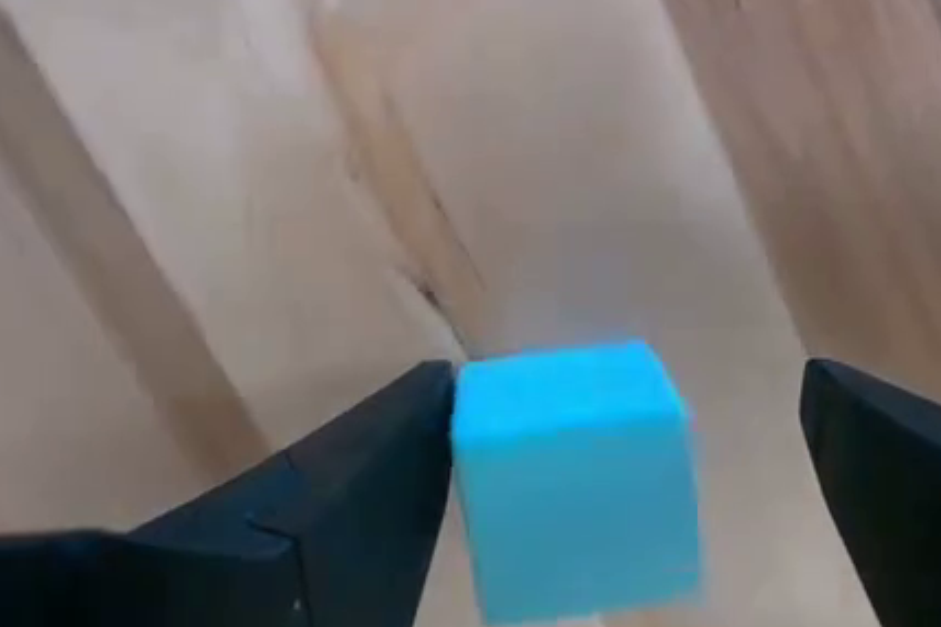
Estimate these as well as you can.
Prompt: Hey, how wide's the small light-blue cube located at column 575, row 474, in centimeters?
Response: Around 3.1 cm, I'd say.

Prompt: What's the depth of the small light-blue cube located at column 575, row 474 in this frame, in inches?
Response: Its depth is about 3.6 in.

